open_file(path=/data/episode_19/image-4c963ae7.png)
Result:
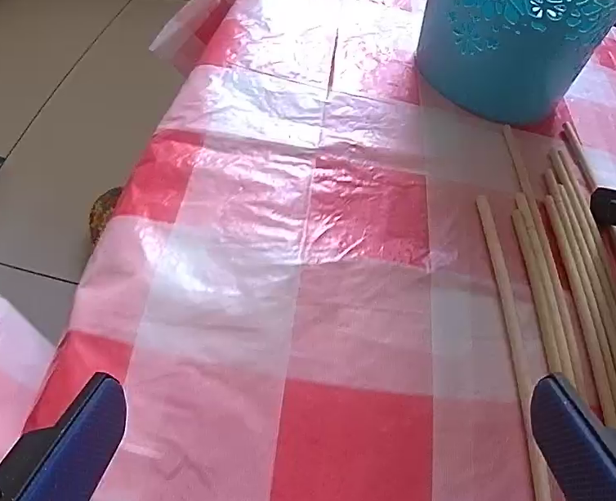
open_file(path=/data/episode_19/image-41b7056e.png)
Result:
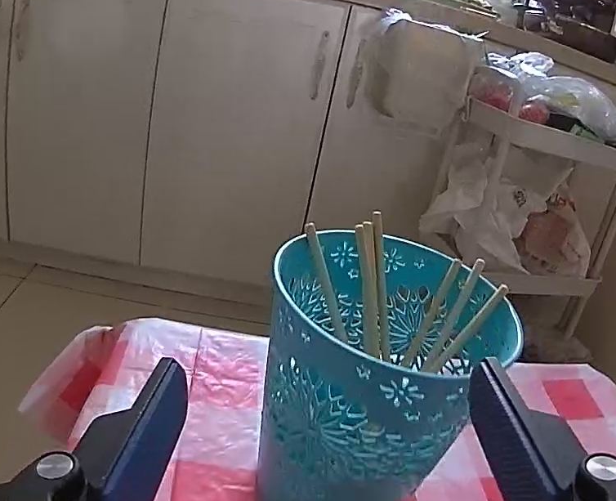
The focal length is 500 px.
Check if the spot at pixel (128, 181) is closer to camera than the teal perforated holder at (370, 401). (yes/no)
No.
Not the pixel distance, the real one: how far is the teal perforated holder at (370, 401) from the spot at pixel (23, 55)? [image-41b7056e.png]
About 108.6cm.
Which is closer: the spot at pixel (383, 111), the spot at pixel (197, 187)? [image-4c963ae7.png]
The spot at pixel (197, 187).
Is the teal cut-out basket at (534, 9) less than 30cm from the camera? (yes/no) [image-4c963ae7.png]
Yes.
